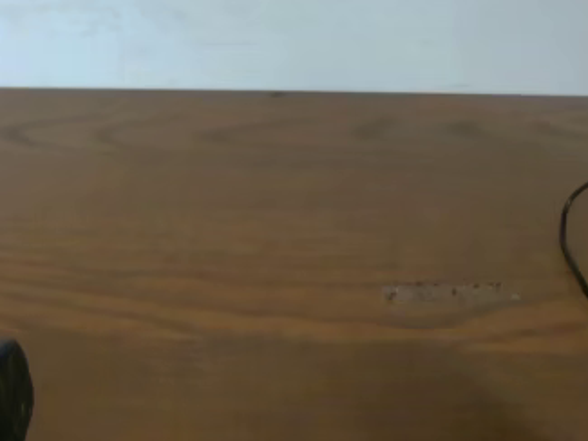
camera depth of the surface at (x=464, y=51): 58 cm
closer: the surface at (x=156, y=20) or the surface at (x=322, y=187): the surface at (x=322, y=187)
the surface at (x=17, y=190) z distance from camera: 47 cm
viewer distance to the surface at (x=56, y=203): 45 cm
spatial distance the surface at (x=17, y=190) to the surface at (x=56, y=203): 4 cm
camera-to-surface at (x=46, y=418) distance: 30 cm
